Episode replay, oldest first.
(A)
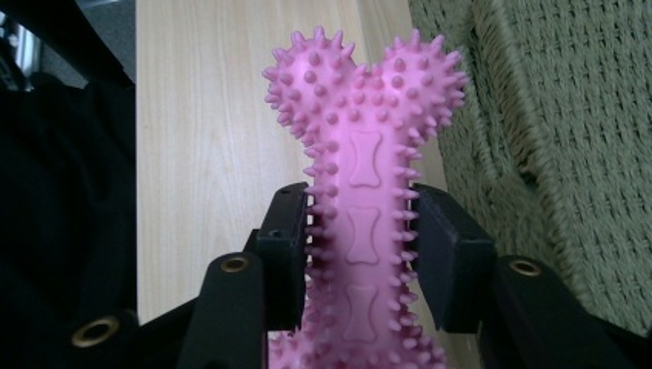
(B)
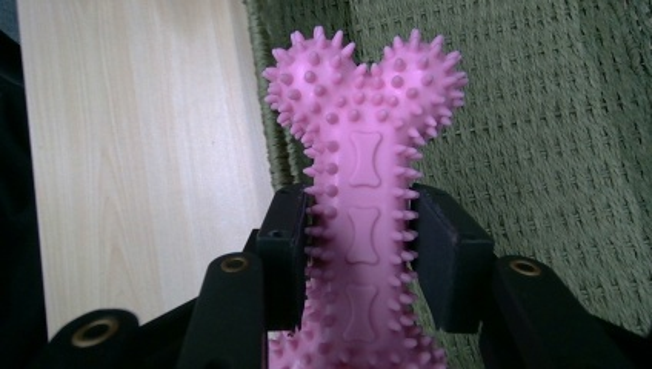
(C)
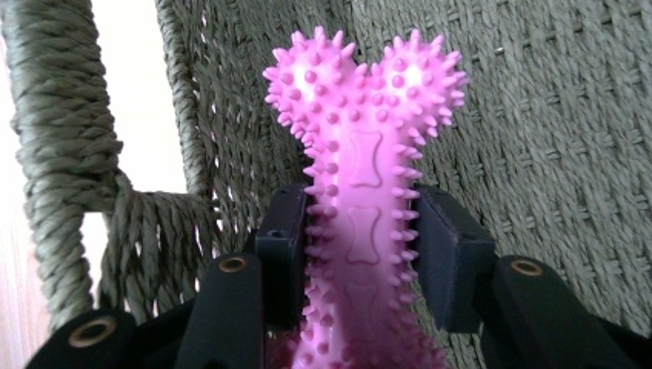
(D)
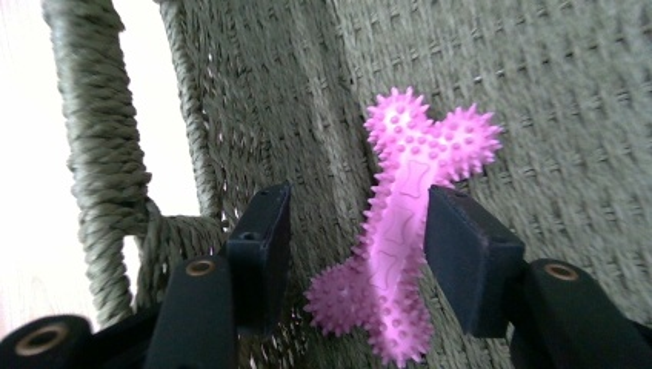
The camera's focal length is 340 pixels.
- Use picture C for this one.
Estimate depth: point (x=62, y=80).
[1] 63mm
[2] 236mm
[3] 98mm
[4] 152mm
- [1]
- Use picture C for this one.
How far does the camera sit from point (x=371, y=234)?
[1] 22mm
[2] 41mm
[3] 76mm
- [3]
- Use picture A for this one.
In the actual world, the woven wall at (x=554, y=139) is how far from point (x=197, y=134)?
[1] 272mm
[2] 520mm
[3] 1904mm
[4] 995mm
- [1]
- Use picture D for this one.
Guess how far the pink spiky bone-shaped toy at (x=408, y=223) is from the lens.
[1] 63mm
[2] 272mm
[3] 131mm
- [3]
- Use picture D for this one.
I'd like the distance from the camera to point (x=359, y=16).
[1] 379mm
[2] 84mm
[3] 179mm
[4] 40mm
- [3]
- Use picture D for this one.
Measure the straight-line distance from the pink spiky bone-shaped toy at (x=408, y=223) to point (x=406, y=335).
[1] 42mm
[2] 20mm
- [1]
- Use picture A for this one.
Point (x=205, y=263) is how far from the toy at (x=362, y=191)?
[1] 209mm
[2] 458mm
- [1]
